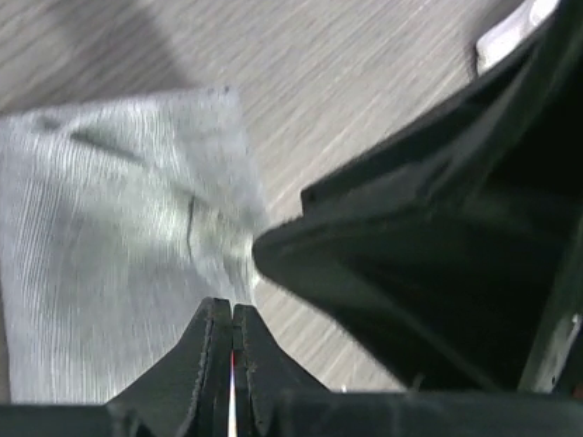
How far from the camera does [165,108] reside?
0.484ft

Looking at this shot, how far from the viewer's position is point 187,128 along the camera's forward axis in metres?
0.152

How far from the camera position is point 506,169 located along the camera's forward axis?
7.8cm

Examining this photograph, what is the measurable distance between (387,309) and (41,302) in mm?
86

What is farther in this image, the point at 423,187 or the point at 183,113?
the point at 183,113

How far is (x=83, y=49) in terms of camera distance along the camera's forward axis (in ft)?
0.510

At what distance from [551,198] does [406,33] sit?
0.194 meters

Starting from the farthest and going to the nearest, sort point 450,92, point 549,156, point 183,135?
point 450,92, point 183,135, point 549,156

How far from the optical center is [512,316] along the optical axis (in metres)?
0.108

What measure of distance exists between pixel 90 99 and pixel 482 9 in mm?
219

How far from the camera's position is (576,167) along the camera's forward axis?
73 mm

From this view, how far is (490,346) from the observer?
0.110 metres

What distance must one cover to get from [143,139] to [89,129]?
1.4cm

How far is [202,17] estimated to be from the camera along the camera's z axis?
182mm

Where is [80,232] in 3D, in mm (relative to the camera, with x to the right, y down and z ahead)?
(-56, 4, 141)

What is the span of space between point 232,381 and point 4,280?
8.1 centimetres

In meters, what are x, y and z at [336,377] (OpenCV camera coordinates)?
(0.021, 0.074, 0.257)

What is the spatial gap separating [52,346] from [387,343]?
0.278 ft

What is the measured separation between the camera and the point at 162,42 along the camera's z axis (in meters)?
0.173

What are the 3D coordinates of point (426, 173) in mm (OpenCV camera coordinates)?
(24, -8, 100)

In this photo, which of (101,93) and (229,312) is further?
(101,93)

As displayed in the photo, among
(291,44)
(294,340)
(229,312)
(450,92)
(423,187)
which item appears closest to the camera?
(423,187)

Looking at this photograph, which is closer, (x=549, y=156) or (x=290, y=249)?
(x=549, y=156)
